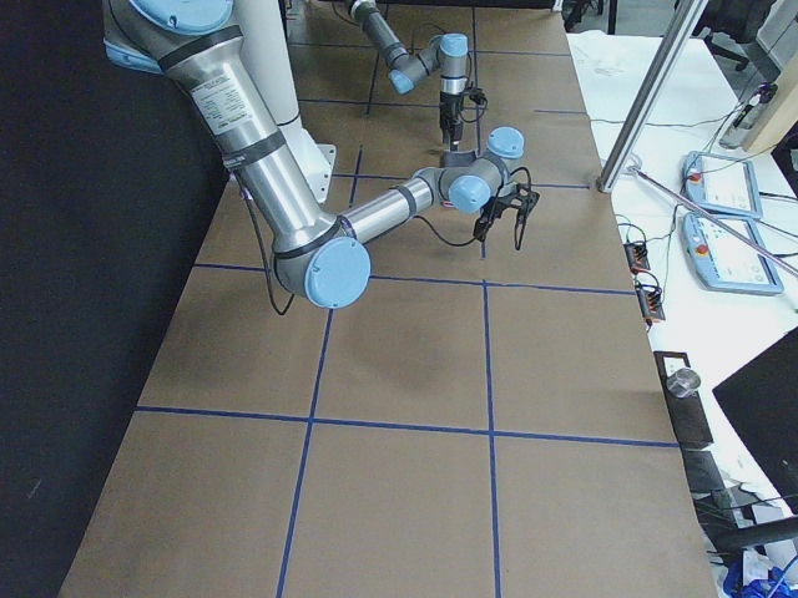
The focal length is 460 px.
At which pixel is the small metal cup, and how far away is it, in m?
(685, 383), 1.084 m
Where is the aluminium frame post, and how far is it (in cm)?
(682, 24), 102.6 cm
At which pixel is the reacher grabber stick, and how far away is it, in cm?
(634, 165), 165.5 cm
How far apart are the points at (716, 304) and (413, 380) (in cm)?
92.9
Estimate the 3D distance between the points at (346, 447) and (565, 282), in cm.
71.8
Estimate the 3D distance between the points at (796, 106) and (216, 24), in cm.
188.4
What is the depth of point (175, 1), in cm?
52.0
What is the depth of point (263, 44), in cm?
108.7
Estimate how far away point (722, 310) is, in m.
1.309
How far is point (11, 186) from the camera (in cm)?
74.1
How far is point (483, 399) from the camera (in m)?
1.053
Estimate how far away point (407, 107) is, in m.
1.699
